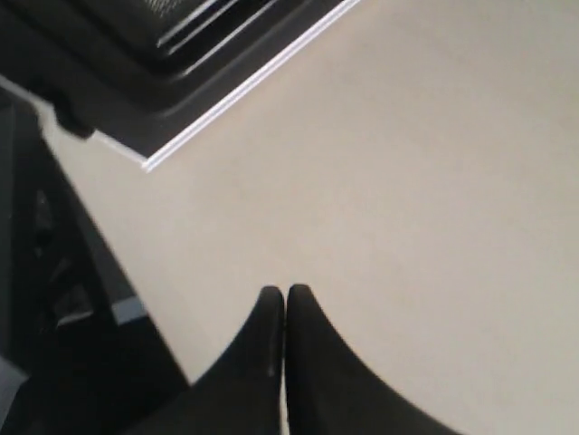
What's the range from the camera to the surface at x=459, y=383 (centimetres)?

21.3 cm.

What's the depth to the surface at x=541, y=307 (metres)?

0.214 m, roughly.

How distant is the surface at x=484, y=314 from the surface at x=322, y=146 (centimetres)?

approx 12.9 cm

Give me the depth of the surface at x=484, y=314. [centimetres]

I'd say 22.0 cm.

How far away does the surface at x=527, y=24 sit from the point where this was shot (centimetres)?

26.1 cm from the camera.

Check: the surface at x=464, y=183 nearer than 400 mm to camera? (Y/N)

Y

